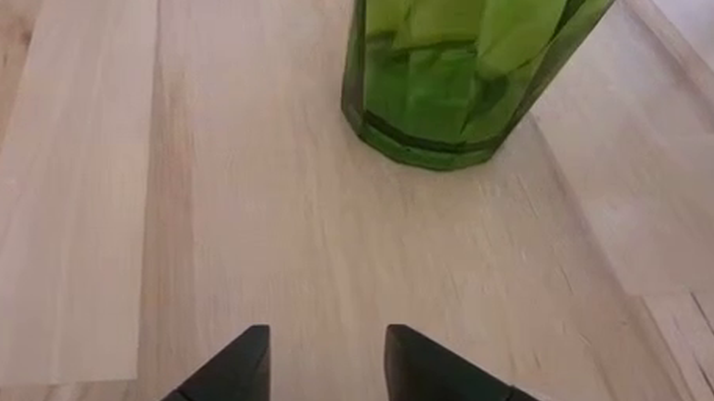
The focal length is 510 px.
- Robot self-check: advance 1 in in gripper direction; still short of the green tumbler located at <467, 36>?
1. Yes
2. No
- 1
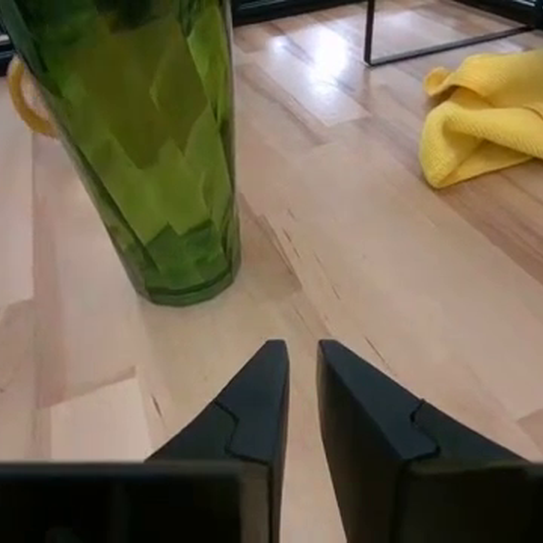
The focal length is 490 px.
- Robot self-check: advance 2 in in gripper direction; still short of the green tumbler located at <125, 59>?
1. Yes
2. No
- 1
